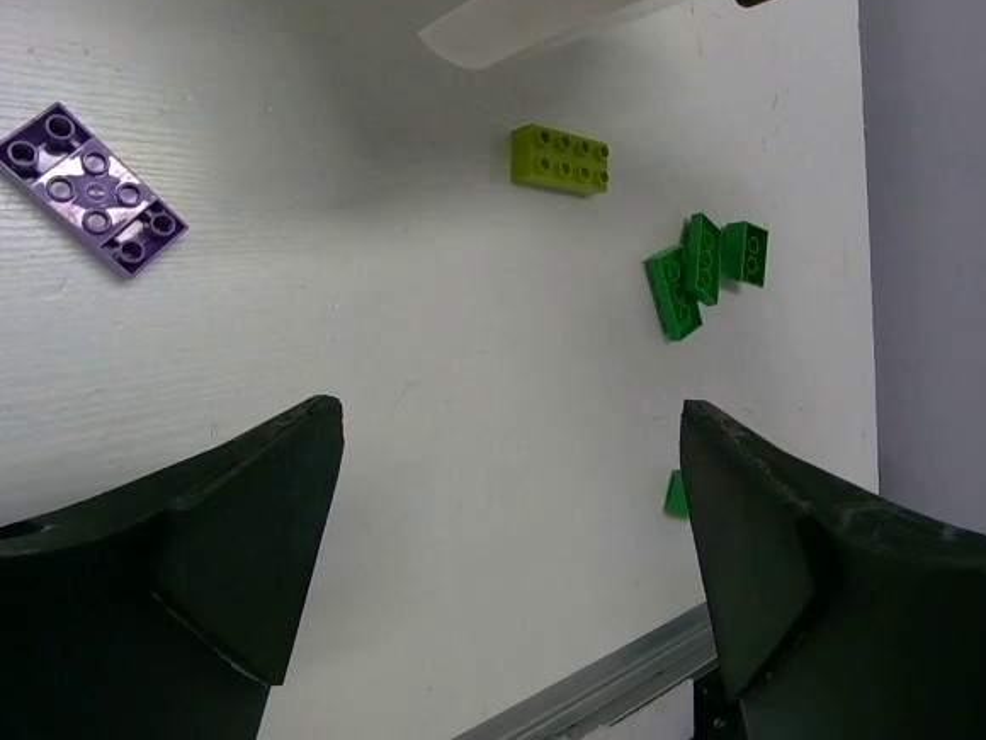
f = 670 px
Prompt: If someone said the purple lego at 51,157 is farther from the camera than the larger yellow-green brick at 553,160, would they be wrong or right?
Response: wrong

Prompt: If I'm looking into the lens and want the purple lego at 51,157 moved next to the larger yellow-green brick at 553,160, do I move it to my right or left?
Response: left

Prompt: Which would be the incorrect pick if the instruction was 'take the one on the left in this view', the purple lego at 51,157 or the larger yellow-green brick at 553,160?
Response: the larger yellow-green brick

